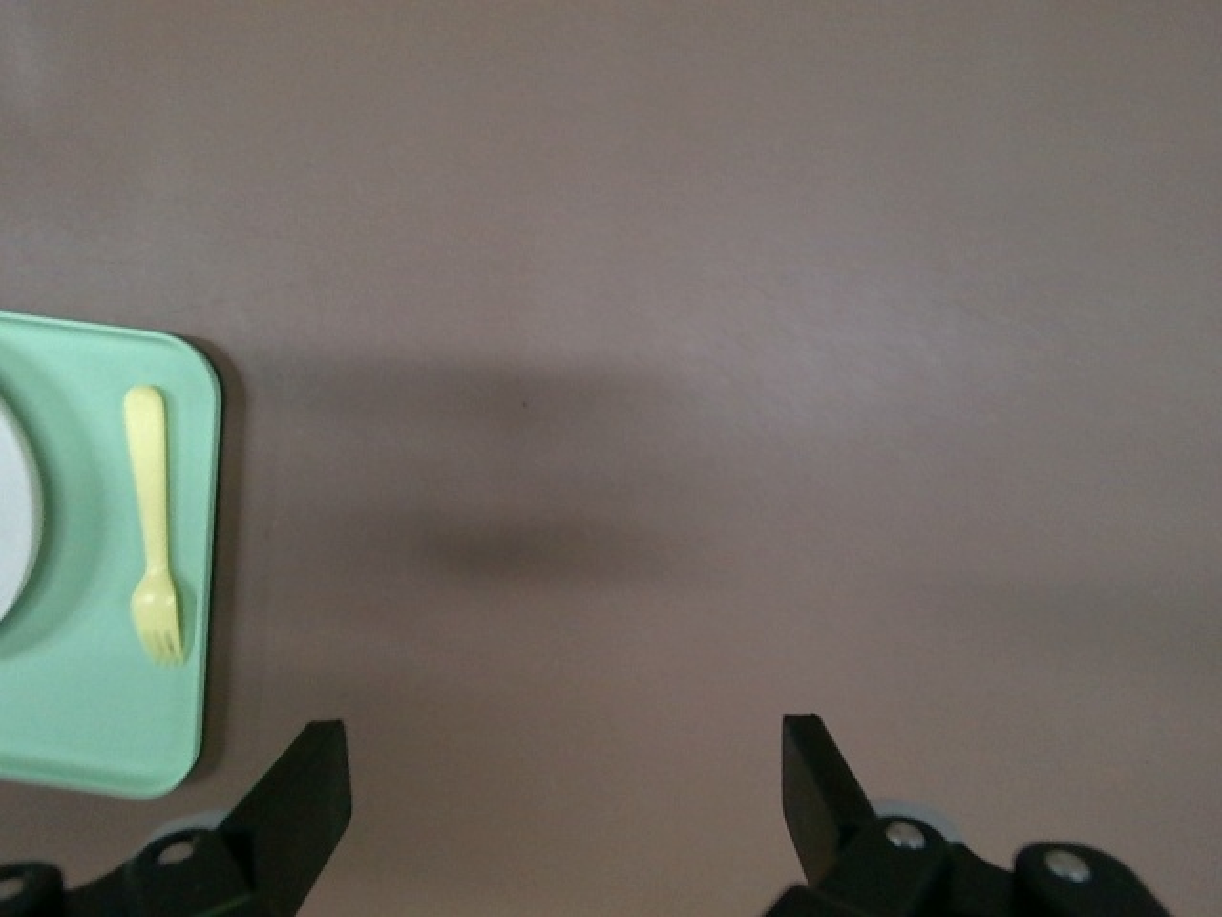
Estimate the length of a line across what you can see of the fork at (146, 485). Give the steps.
True size ≈ 15.6 cm
Opposite edges: (139, 386), (159, 662)
Apparent size = √((159 - 139)² + (662 - 386)²) = 277 px
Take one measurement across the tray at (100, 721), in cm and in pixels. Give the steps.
True size ≈ 26.9 cm
Opposite edges: (110, 327), (110, 793)
Apparent size = 793 - 327 = 466 px
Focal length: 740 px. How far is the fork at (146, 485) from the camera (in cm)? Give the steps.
Depth = focal length · true size / apparent size = 740 · 15.6 / 277 = 41.7 cm
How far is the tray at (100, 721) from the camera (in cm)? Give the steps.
Depth = focal length · true size / apparent size = 740 · 26.9 / 466 = 42.7 cm
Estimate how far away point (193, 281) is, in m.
0.393
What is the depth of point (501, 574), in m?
0.404
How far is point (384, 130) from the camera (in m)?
0.378
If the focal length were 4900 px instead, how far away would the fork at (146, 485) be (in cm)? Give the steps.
Depth = focal length · true size / apparent size = 4900 · 15.6 / 277 = 276.0 cm
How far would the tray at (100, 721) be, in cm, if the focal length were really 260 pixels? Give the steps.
Depth = focal length · true size / apparent size = 260 · 26.9 / 466 = 15.0 cm
